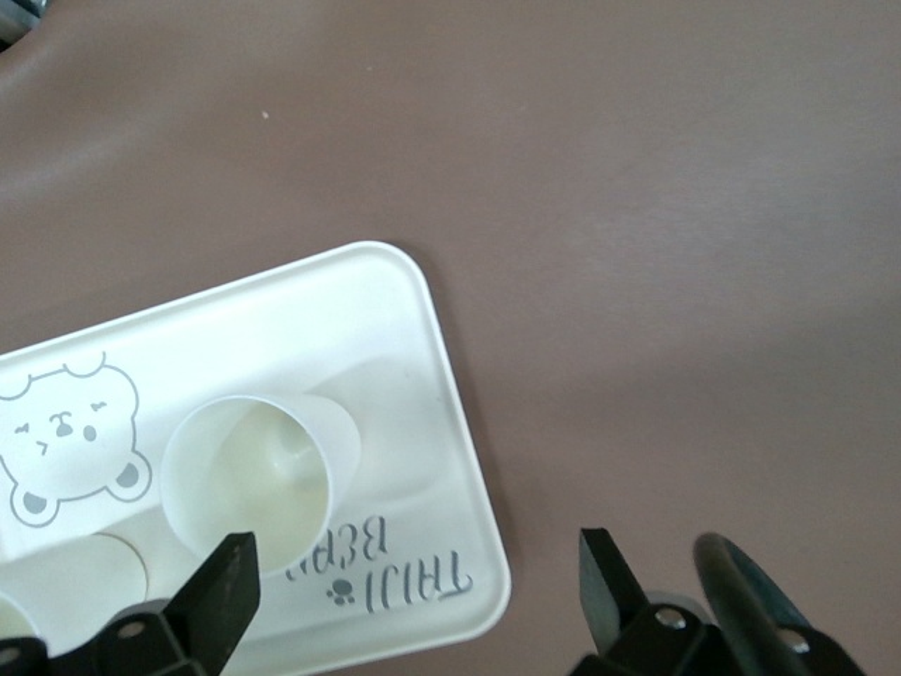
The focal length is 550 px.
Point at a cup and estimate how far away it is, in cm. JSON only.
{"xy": [261, 464], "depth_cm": 29.7}
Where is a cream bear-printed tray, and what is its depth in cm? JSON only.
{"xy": [408, 573], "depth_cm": 30.3}
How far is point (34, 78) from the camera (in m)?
0.322
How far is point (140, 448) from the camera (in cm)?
32.0
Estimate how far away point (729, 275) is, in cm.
28.4
